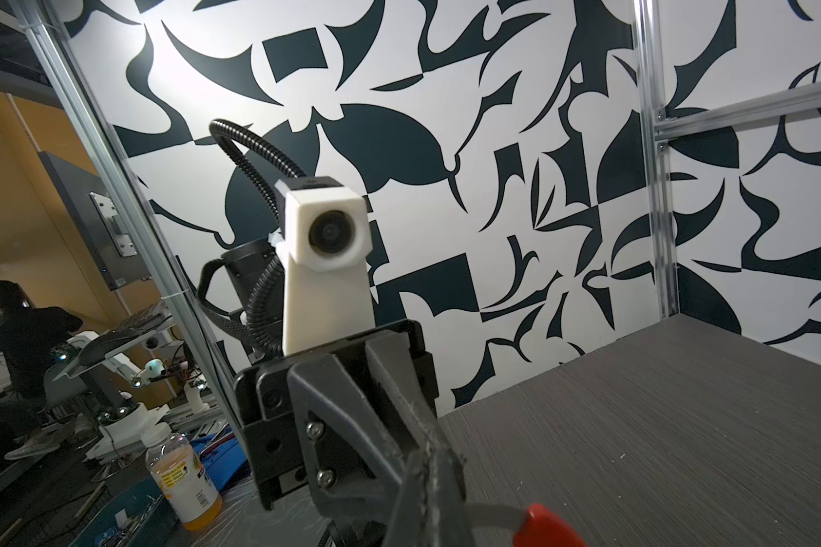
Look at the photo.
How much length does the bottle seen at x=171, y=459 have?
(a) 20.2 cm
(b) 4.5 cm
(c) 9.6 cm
(a) 20.2 cm
